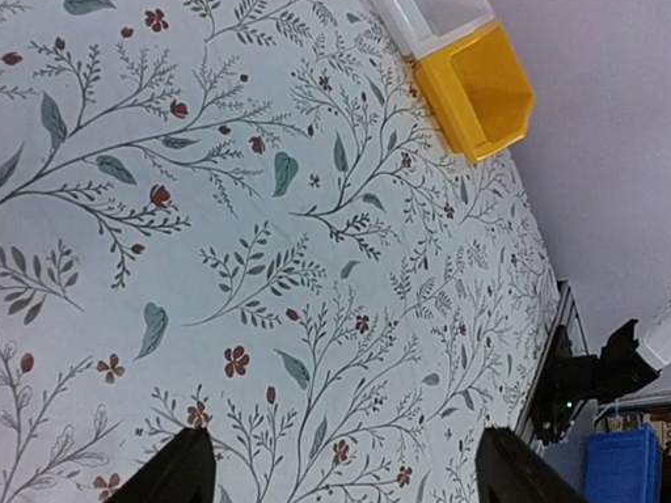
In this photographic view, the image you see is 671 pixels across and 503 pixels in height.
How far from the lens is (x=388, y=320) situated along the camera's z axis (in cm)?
32.6

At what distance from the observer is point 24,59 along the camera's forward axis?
165 millimetres

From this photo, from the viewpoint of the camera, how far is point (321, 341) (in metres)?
0.27

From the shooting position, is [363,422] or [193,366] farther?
[363,422]

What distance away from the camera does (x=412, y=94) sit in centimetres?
42.6

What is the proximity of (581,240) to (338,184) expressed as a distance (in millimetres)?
534

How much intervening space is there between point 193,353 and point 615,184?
0.65 meters

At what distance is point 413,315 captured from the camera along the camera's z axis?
0.35m

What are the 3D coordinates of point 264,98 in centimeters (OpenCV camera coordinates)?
(-4.7, -10.0, 27.9)

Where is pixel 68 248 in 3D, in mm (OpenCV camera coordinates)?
(-118, 0, 174)

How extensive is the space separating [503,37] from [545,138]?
0.21 m

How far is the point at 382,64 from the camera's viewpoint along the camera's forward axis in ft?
1.30

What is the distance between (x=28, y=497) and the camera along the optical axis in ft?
0.44

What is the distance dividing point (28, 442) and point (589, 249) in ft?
2.49

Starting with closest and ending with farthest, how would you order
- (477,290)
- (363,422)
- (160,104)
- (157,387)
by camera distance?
(157,387)
(160,104)
(363,422)
(477,290)

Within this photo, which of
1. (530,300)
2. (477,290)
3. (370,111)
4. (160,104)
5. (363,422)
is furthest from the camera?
(530,300)

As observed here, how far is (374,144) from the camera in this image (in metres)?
0.36

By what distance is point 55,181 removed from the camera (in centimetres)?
17.4

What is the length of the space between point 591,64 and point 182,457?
27.01 inches

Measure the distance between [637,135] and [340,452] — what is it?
60.2 cm

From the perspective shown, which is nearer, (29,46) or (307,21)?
(29,46)

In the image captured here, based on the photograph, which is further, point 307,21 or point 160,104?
point 307,21

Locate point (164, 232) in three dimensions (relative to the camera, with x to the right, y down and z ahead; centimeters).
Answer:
(-8.5, -0.9, 21.2)
